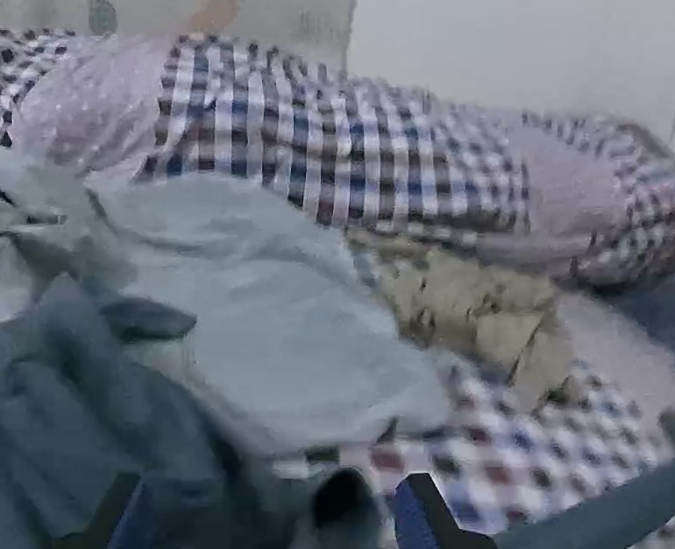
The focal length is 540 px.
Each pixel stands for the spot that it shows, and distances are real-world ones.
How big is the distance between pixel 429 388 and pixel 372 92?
699mm

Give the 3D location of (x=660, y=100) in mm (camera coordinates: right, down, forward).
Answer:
(1044, -586, 1450)

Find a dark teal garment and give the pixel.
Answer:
(104,442)

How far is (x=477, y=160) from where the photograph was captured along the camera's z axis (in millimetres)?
935

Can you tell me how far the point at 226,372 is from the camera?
44.0 cm

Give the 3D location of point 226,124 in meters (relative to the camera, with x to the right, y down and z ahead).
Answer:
(-0.165, -0.235, 0.802)

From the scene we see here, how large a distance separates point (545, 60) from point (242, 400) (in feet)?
4.462

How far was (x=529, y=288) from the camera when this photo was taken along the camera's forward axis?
686mm

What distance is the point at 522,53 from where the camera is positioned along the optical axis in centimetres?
134.5

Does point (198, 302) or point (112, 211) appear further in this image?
point (112, 211)

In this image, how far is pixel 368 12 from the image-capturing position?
1.254 metres

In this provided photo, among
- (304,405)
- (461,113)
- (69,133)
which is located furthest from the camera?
(461,113)

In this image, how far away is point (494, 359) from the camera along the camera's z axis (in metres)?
0.559

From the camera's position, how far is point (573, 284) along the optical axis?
1.085m

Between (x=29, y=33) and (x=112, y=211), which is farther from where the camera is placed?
(x=29, y=33)

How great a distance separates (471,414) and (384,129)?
0.553m

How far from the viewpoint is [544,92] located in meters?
1.394

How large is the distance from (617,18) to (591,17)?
0.341 ft
